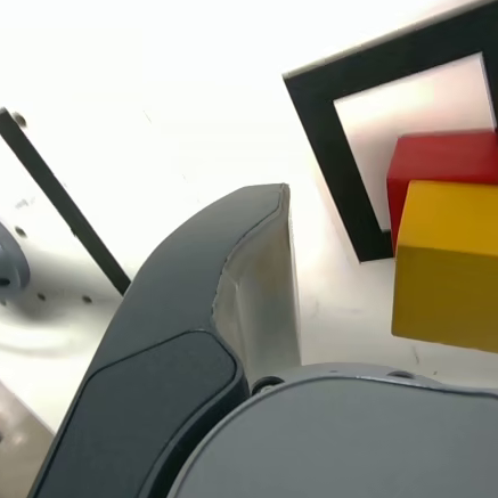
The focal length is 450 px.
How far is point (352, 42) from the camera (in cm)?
18.1
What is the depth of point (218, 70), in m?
0.206
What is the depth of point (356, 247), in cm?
23.9
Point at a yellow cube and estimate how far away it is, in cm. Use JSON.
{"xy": [466, 261], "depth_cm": 13.1}
